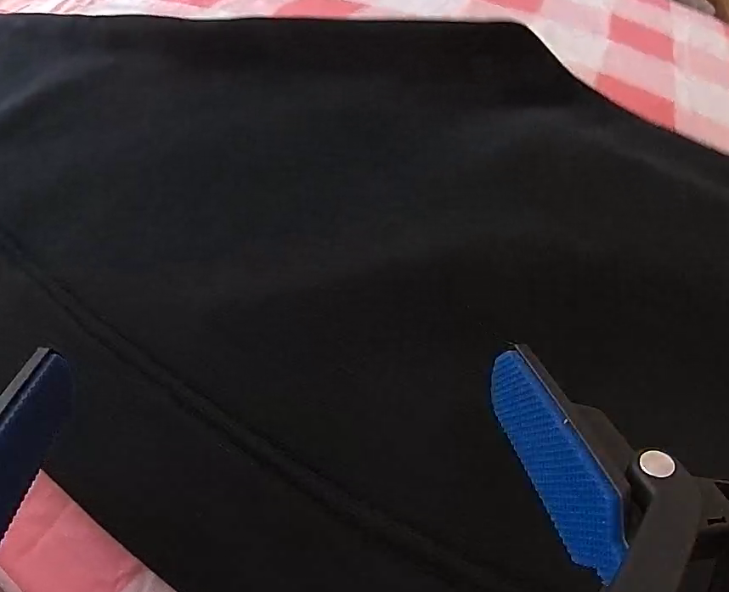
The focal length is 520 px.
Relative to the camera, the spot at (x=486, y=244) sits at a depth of eight inches.
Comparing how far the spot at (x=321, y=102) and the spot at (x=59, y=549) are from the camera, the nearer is the spot at (x=59, y=549).
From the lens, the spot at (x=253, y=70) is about eleven inches away.
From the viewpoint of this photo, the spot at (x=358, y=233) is eight inches away.
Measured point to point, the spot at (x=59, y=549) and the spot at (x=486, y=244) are seven inches apart.
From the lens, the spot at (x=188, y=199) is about eight inches away.
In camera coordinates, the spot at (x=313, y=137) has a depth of nine inches.
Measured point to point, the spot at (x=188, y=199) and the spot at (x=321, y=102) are three inches apart.
